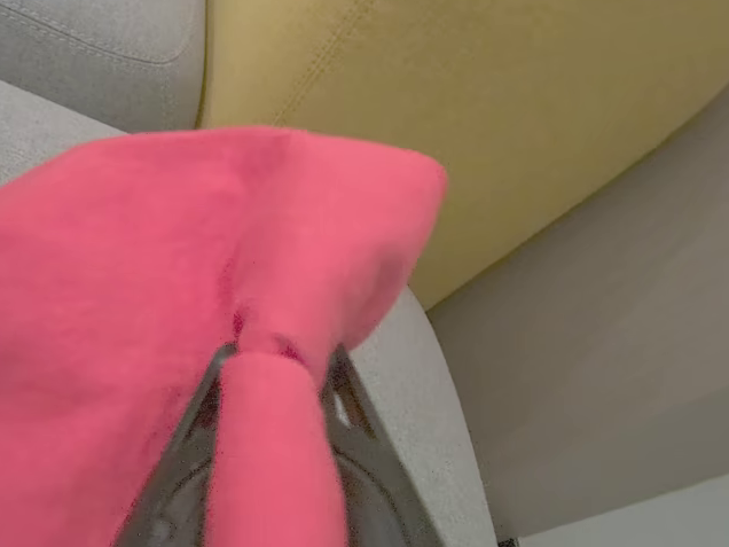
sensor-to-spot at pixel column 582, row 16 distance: 384 mm
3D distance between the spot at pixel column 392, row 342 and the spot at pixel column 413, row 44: 190 mm
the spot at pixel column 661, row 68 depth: 426 mm
